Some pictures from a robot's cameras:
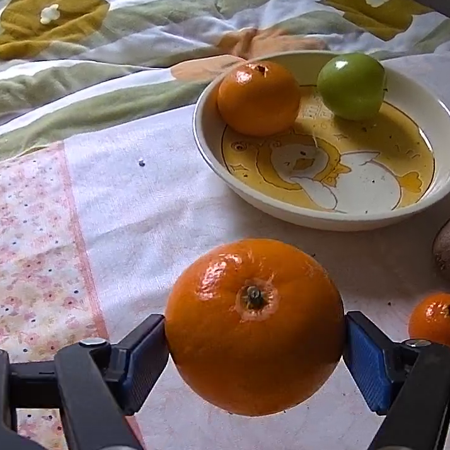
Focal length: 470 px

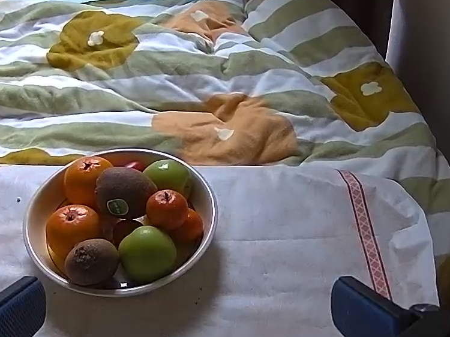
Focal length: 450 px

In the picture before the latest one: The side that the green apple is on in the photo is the right.
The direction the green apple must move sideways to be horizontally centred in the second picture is right.
